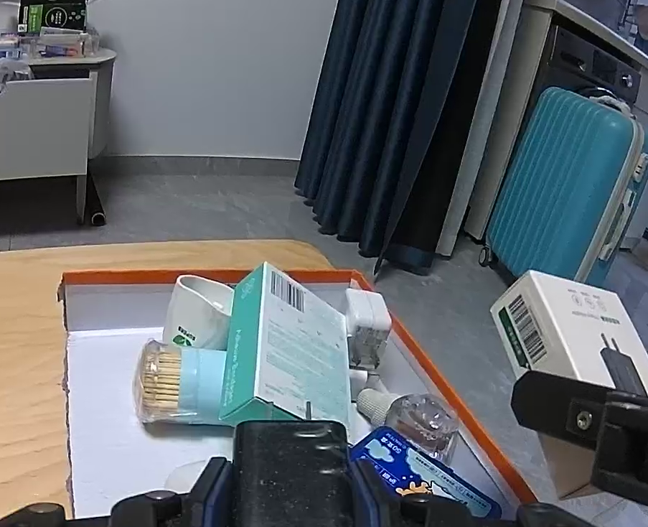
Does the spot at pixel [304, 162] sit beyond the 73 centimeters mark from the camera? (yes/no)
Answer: yes
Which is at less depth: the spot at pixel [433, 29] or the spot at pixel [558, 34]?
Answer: spot at pixel [433, 29]
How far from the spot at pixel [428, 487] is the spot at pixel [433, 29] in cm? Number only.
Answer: 118.6
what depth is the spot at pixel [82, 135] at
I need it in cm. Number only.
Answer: 108.6
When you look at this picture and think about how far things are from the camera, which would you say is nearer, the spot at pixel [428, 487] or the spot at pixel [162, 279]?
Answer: spot at pixel [428, 487]
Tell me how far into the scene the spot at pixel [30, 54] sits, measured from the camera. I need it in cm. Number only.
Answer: 108.3
